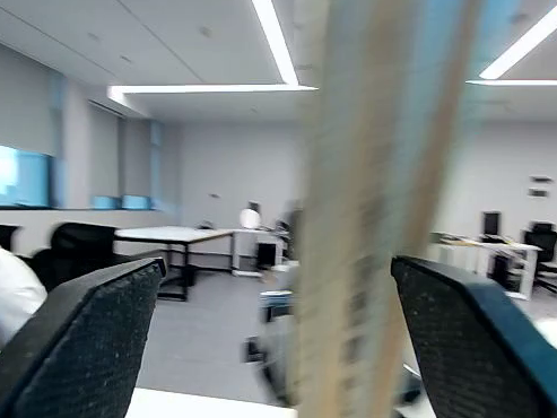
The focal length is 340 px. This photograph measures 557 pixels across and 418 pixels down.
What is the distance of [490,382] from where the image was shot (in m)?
0.058

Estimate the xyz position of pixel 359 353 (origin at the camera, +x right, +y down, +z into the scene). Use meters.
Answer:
(0.027, 0.048, 0.110)

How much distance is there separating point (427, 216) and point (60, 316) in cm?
9.6

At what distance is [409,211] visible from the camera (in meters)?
0.104

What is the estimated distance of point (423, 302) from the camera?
0.081 metres

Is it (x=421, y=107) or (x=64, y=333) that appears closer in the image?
(x=64, y=333)

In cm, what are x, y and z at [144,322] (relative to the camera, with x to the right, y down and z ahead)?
(-3.5, 3.0, 8.5)

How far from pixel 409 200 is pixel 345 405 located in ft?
0.244

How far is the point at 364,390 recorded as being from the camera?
0.374ft

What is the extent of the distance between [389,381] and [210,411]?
1.867ft

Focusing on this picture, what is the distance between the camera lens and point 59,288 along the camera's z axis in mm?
67

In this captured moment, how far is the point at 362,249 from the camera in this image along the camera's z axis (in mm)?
105

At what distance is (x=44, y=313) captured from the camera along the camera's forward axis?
5.9cm

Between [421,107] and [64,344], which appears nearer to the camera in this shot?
[64,344]

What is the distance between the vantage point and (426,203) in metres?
0.104

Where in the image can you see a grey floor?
(212,340)

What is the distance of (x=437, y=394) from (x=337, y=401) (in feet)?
0.173
